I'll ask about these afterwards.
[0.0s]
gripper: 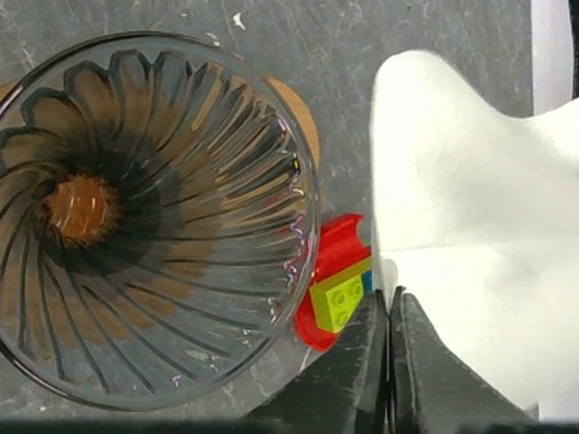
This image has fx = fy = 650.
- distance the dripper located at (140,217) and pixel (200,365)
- 71 mm
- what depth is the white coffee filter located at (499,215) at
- 149 mm
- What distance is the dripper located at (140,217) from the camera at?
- 257 mm
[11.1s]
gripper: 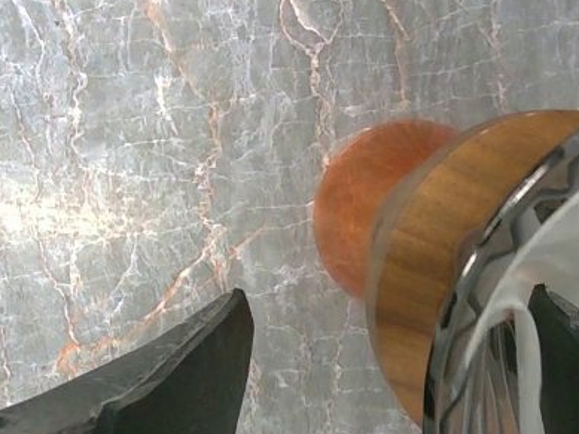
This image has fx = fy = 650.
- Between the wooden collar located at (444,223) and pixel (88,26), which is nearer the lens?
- the wooden collar located at (444,223)
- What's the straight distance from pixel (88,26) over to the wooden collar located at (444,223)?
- 185 mm
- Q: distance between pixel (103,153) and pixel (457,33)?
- 163 mm
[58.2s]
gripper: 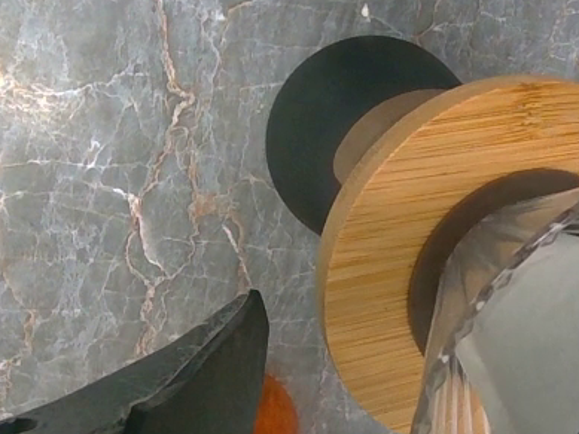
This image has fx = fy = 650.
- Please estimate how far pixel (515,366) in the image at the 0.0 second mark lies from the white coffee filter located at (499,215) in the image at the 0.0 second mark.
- 37 mm
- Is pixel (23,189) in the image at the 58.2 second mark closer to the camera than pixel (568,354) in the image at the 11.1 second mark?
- no
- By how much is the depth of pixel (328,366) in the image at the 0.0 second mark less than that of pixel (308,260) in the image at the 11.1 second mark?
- 201 mm
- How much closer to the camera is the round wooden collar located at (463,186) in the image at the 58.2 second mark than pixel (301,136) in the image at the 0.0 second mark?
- 83 mm
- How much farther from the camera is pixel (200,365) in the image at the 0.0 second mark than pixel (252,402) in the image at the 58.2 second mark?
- 79 mm
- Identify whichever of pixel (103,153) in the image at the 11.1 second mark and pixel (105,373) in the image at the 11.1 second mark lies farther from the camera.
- pixel (103,153) in the image at the 11.1 second mark
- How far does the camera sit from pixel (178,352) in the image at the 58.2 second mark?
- 108 mm
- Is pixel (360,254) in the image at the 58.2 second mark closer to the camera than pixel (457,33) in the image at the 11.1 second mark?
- yes
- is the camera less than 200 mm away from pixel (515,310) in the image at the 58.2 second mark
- yes
